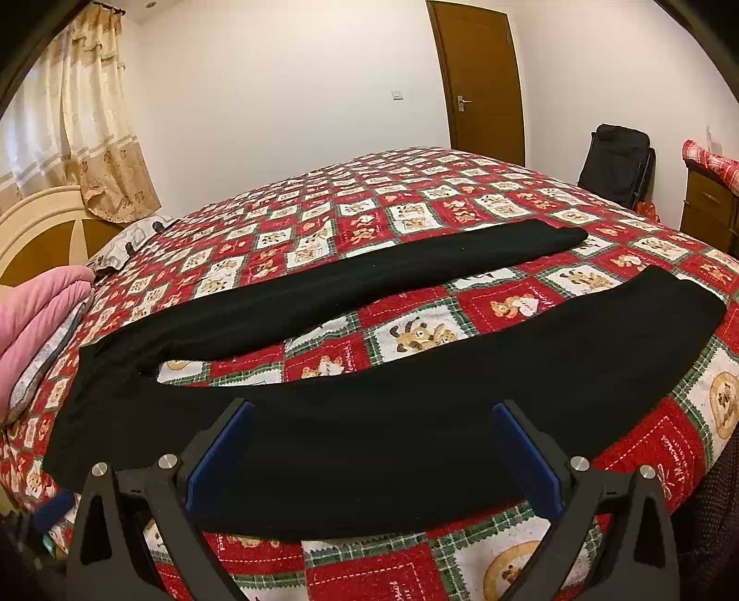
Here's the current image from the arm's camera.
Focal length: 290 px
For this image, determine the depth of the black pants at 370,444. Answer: Relative to the camera, the black pants at 370,444 sits at a depth of 17.4 centimeters.
